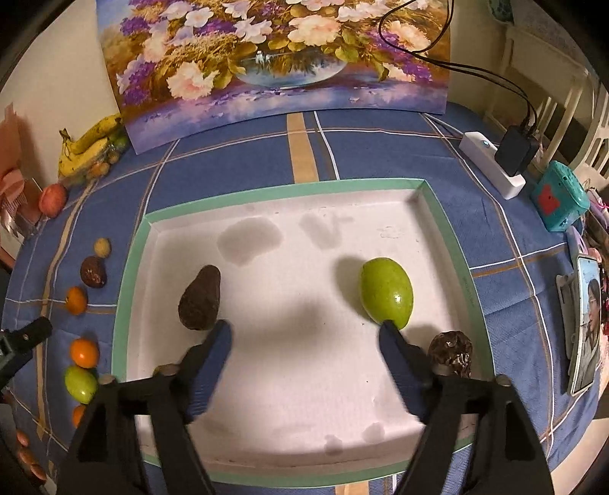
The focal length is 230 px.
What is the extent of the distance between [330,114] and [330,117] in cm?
1.1

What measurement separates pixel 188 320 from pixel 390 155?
0.274 m

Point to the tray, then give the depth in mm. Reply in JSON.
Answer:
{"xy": [274, 189], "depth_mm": 199}

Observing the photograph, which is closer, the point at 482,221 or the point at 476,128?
the point at 482,221

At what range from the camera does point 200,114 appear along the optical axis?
0.297 m

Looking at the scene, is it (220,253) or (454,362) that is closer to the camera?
(454,362)

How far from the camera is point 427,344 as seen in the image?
15.4 centimetres

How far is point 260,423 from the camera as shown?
13.6 cm

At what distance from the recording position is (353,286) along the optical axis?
0.593 feet

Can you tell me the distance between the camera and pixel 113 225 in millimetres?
239

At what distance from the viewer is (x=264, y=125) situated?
305mm

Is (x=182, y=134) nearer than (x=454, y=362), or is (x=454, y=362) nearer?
(x=454, y=362)

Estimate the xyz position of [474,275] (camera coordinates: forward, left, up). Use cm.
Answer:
(17.7, -16.1, -1.3)

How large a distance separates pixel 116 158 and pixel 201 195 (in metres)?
0.305

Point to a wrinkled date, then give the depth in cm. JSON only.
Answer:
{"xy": [452, 352], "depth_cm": 12.1}

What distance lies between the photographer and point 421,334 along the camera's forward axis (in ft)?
0.517

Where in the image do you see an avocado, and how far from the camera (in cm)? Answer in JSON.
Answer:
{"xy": [201, 297], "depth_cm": 15.3}

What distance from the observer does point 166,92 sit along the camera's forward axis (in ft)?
0.827

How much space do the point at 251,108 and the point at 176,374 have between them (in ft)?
1.217

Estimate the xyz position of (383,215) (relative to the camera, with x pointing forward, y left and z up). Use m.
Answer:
(0.211, -0.076, 0.044)
